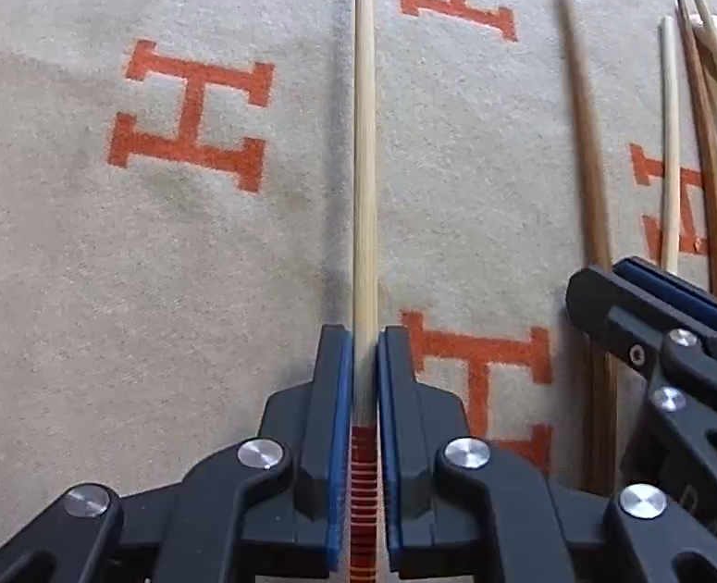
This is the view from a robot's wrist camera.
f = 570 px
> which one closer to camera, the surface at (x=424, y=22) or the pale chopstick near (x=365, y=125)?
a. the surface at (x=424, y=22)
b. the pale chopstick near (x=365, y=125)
b
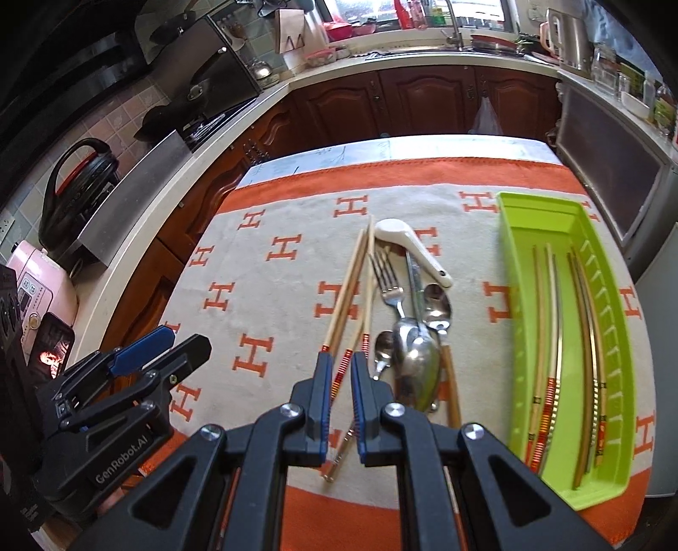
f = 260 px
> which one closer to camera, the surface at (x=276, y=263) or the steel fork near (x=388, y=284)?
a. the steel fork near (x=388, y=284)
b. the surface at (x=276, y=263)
a
